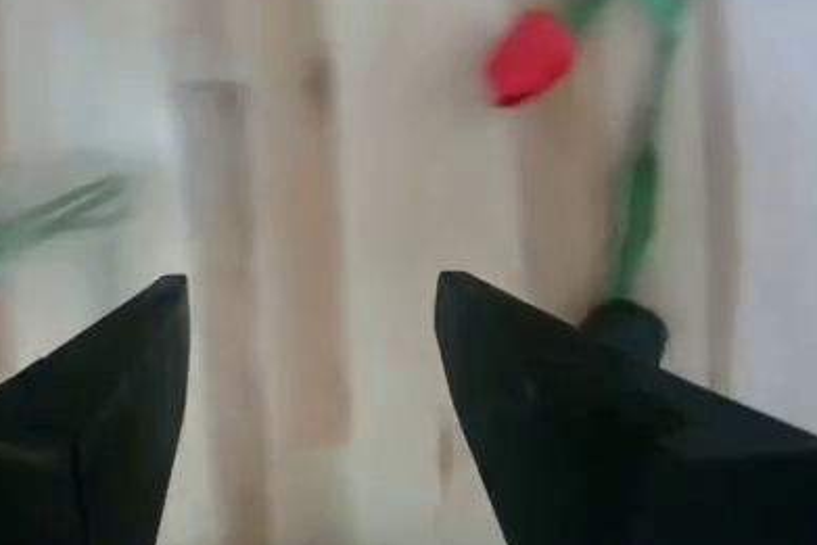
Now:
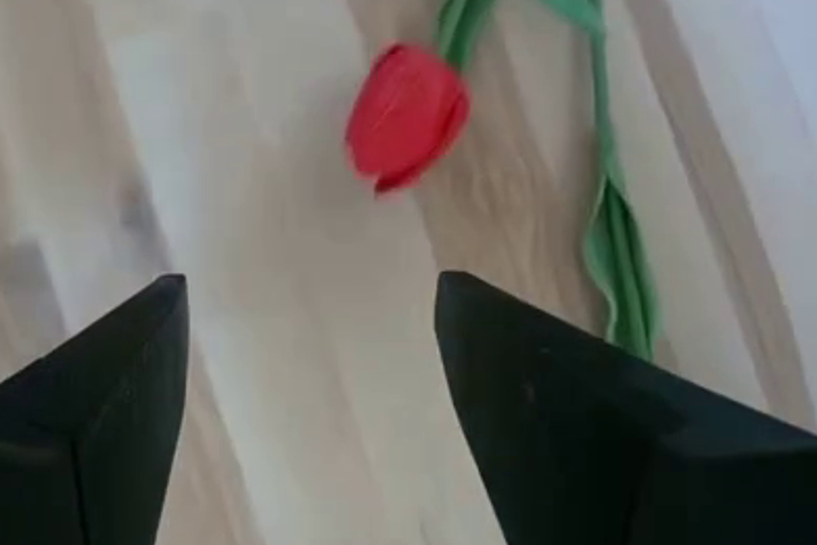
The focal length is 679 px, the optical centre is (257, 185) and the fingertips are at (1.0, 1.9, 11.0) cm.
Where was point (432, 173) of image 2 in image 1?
[531, 105]
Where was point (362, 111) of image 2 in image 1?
[503, 49]
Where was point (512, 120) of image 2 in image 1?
[593, 83]
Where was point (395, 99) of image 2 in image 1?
[528, 46]
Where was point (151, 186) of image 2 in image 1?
[337, 64]
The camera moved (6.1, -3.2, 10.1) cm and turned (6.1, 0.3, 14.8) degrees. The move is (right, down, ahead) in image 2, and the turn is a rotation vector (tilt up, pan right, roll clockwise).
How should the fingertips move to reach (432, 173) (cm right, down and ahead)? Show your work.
In image 1: (531, 105)
Lens distortion: small
With the camera's turn undone = (531, 105) rotated by (-6.1, -0.3, -14.8) degrees = (504, 111)
Disparity in x = 504 - 432 = 72 px
Pixels from centre = 504 - 257 = 247 px
Depth = (focal length × move right - pixels from centre × move ahead) / disparity = (679 × 6.1 - 247 × 10.1) / 72 = (4141.9 - 2494.7) / 72 = 1647.2 / 72 = 22.9 cm
Right of the camera = (x - centre x) × depth / focal length = (432 - 257) × 22.9 / 679 = 5.9 cm
Down from the camera = (y - centre y) × depth / focal length = (173 - 185) × 22.9 / 679 = -0.4 cm
From the fingertips = (right, down, depth) - fingertips = (5.9, -0.4, 22.9) - (1.0, 1.9, 11.0) = (4.9, -2.3, 11.9) cm
Between the fingers? no
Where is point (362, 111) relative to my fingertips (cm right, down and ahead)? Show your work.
In image 1: (503, 49)
Lens distortion: small
With the camera's turn undone = (503, 49) rotated by (-6.1, -0.3, -14.8) degrees = (461, 66)
Disparity in x = 461 - 362 = 99 px
Pixels from centre = 461 - 257 = 204 px
Depth = (focal length × move right - pixels from centre × move ahead) / disparity = (679 × 6.1 - 204 × 10.1) / 99 = (4141.9 - 2060.4) / 99 = 2081.5 / 99 = 21.0 cm
Right of the camera = (x - centre x) × depth / focal length = (362 - 257) × 21.0 / 679 = 3.2 cm
Down from the camera = (y - centre y) × depth / focal length = (111 - 185) × 21.0 / 679 = -2.3 cm
From the fingertips = (right, down, depth) - fingertips = (3.2, -2.3, 21.0) - (1.0, 1.9, 11.0) = (2.2, -4.2, 10.0) cm
Between the fingers? no
